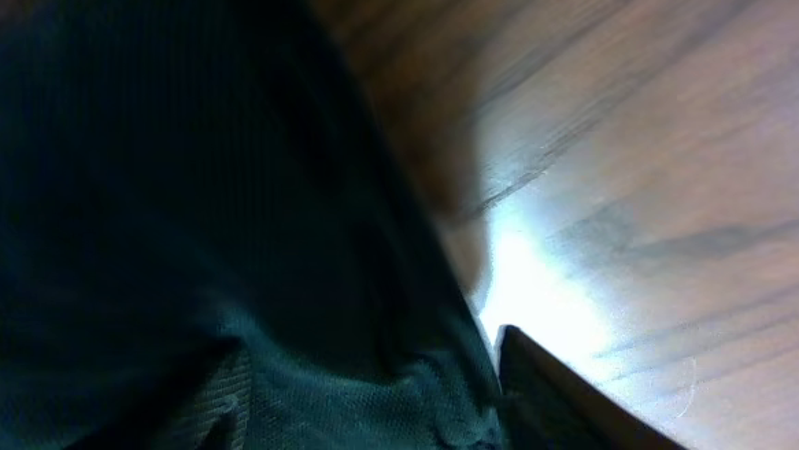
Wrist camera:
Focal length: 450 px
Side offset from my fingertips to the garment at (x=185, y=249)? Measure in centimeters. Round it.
3 cm to the left.

